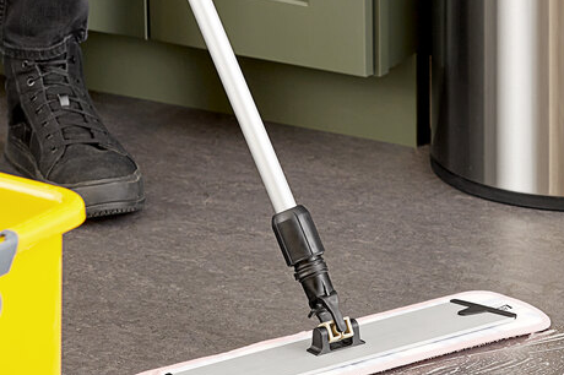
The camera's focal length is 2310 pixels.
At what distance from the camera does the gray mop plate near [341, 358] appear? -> 2.32 m
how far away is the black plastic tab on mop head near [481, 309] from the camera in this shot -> 2.43 m
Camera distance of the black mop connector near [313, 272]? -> 2.31 m
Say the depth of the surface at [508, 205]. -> 2.84 m
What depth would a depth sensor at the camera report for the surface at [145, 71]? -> 3.29 m
